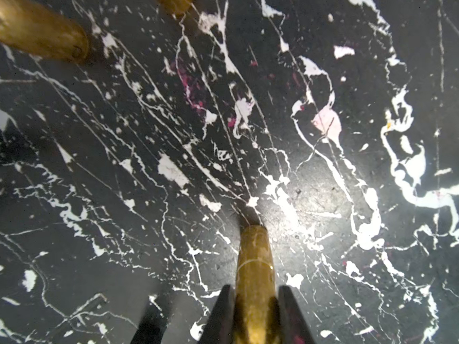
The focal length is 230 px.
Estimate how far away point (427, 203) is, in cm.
14.5
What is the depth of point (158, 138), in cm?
12.4
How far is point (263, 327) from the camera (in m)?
0.076
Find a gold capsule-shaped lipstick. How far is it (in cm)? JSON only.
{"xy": [15, 19], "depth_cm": 8.1}
